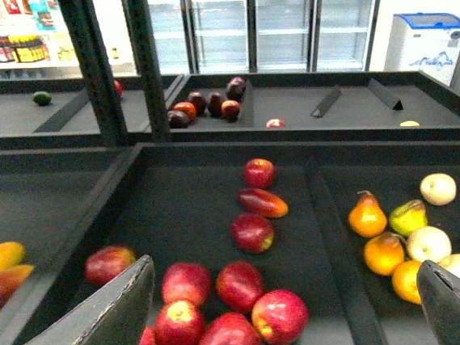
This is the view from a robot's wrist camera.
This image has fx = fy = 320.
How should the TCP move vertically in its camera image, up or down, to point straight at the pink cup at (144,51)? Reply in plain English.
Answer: This image doesn't seem to have a pink cup in it.
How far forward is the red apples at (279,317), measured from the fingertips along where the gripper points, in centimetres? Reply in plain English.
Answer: The approach depth from the fingertips to the red apples at (279,317) is about 25.3 cm.
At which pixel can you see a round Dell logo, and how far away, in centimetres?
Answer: I'd need a view that shows the round Dell logo, and this one doesn't.
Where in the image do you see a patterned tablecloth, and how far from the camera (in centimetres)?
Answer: I don't see any patterned tablecloth in this image.
